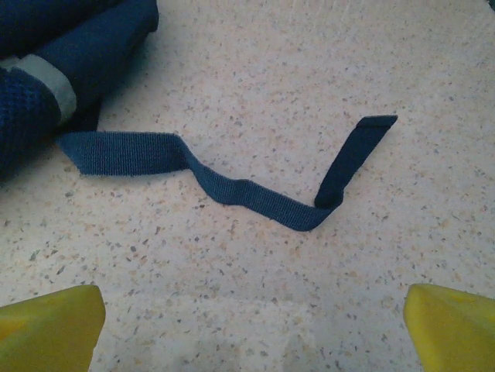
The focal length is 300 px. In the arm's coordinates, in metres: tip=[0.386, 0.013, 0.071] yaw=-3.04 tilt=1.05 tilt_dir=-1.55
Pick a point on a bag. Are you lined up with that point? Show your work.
Bag: at (70, 46)
Spot straight below the gripper: (235, 332)
Offset right in the picture ~ -0.095 m
Offset up in the picture ~ 0.128 m
Picture right, in the arm's axes = (cos(yaw), sin(yaw)) = (cos(-3.04), sin(-3.04)) = (-0.995, -0.101)
Picture up, in the arm's axes = (-sin(yaw), cos(yaw)) = (0.101, -0.995)
Move = offset right * picture right + offset up * picture up = -0.095 * (-0.995, -0.101) + 0.128 * (0.101, -0.995) = (0.107, -0.118) m
Goal = tip + move = (0.386, 0.013) + (0.107, -0.118) = (0.493, -0.105) m
Length of the move = sqrt(0.107**2 + (-0.118)**2) = 0.159 m
Lined up (within 0.02 m)? 0.159 >= 0.02, so no
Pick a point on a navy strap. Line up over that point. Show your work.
Navy strap: at (255, 197)
Spot straight below the gripper: (235, 332)
Offset right in the picture ~ 0.008 m
Offset up in the picture ~ 0.068 m
Picture right, in the arm's axes = (cos(yaw), sin(yaw)) = (cos(-3.04), sin(-3.04)) = (-0.995, -0.101)
Picture up, in the arm's axes = (-sin(yaw), cos(yaw)) = (0.101, -0.995)
Move = offset right * picture right + offset up * picture up = 0.008 * (-0.995, -0.101) + 0.068 * (0.101, -0.995) = (-0.001, -0.068) m
Goal = tip + move = (0.386, 0.013) + (-0.001, -0.068) = (0.385, -0.055) m
Length of the move = sqrt((-0.001)**2 + (-0.068)**2) = 0.068 m
Already lined up (within 0.02 m)? 0.068 >= 0.02, so no
